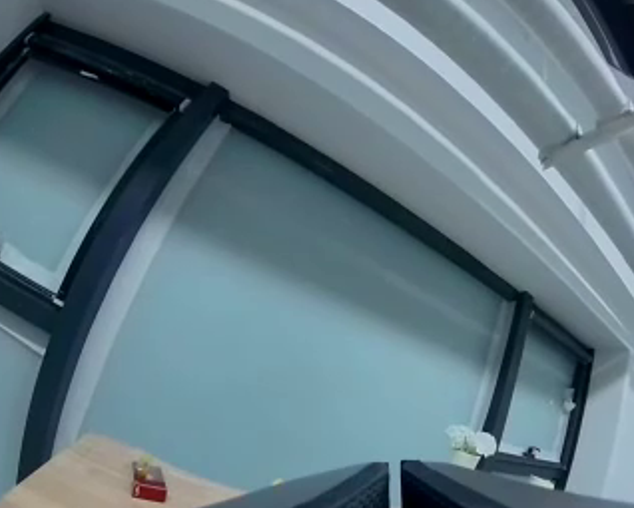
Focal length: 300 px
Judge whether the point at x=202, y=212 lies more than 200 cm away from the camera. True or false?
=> false
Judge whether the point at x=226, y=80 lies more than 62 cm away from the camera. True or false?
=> true
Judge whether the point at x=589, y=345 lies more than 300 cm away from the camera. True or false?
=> false
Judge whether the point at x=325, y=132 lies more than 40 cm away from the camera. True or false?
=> true
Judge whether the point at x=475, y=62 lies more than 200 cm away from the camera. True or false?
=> false
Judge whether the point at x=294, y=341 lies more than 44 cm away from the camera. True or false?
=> true
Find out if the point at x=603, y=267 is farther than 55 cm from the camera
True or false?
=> true
